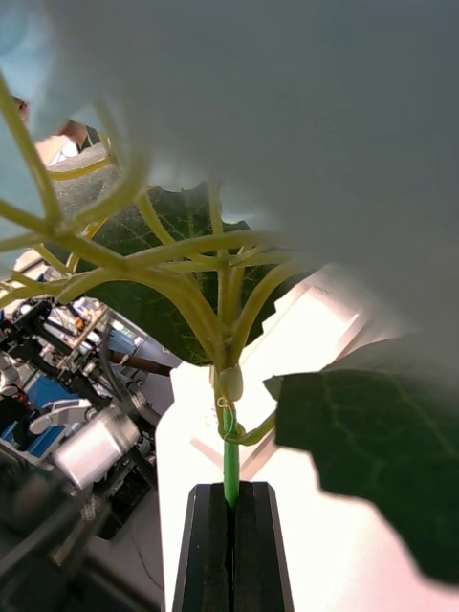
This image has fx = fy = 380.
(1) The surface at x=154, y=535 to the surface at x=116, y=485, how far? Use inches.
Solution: I get 20.6 inches.
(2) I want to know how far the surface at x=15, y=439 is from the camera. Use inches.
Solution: Looks like 97.7 inches.
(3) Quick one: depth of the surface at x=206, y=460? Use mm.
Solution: About 734 millimetres from the camera.
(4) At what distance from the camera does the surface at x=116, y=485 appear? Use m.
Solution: The camera is 2.518 metres from the surface at x=116, y=485.
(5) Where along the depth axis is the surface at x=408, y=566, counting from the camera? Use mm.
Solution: About 351 millimetres from the camera.
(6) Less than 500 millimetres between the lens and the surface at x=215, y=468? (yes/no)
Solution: no
